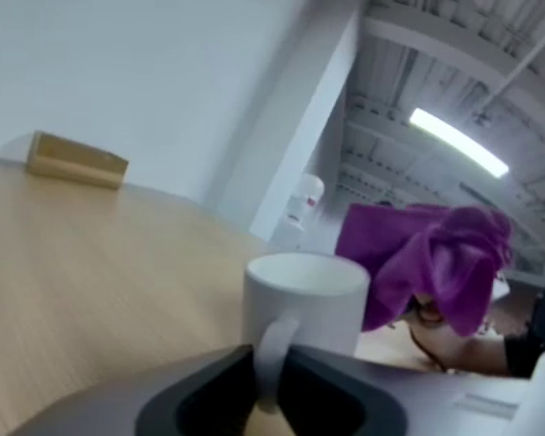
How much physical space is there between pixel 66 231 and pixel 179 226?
0.244 metres

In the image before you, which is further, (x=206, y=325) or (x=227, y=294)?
(x=227, y=294)

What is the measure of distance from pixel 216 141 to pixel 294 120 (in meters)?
0.444

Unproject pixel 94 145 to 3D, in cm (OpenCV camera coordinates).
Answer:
(-47.6, -21.7, 43.5)

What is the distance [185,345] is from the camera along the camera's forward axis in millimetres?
129

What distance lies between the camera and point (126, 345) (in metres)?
0.099

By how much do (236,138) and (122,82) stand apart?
64.9 cm

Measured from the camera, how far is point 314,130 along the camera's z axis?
4.458ft

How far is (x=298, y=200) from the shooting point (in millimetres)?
1787

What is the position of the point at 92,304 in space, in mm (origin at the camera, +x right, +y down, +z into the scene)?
(-138, 63, 113)

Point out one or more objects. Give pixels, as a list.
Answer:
- mug (306,297)

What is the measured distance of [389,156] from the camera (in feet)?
12.276

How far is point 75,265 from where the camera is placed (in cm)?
13.9

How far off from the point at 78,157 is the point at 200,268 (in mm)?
370

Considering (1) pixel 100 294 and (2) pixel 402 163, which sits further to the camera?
(2) pixel 402 163

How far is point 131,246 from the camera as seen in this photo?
0.759ft

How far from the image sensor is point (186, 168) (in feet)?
2.689
